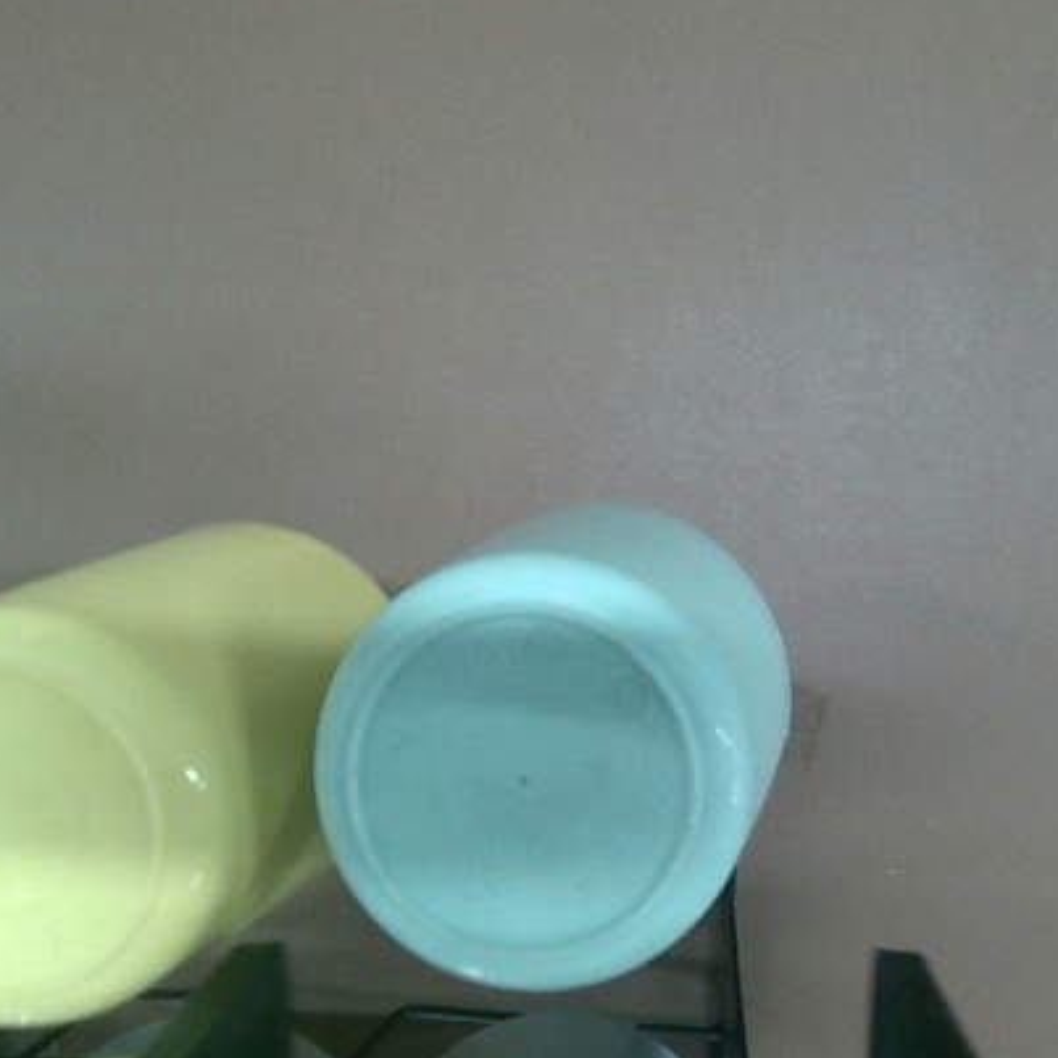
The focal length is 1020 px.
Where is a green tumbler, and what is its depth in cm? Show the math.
Position in the image: (548, 775)
Opposite edges: (458, 565), (668, 948)
Size in the image = √((668 − 458)² + (948 − 565)²) = 437 px
True size ≈ 5.5 cm
Depth = focal length × true size ÷ size in the image = 1020 × 5.5 ÷ 437 = 12.8 cm
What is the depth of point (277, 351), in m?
0.289
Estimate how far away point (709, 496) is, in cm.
28.8
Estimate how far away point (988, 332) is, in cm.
28.4
